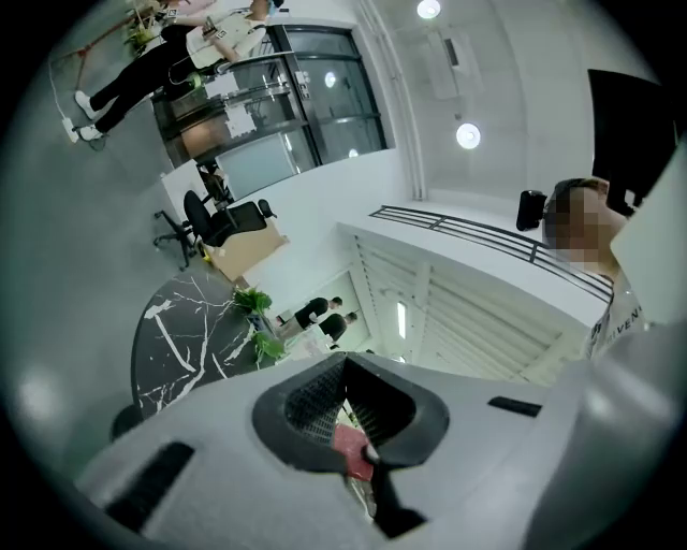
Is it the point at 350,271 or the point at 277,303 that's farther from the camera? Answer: Looks like the point at 350,271.
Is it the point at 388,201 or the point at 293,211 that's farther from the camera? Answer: Looks like the point at 388,201.
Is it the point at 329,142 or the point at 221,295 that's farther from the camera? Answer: Looks like the point at 329,142.
